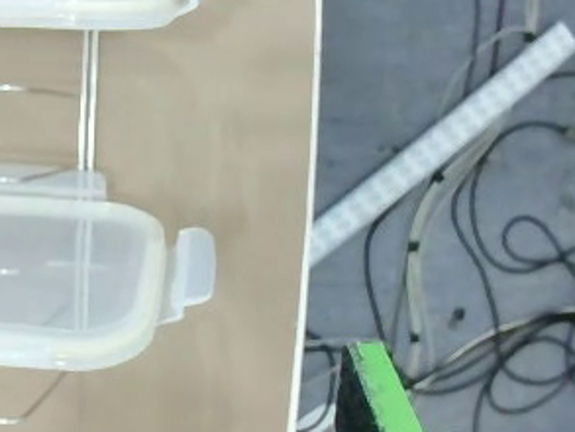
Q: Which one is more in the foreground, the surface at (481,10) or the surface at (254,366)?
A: surface at (254,366)
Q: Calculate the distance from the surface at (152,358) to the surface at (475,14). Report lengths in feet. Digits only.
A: 3.5
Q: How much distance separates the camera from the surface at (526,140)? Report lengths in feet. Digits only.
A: 4.3
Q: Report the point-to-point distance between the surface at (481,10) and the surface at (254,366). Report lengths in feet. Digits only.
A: 3.5
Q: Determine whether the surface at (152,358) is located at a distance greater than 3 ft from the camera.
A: no
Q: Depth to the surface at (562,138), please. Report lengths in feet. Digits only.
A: 4.4
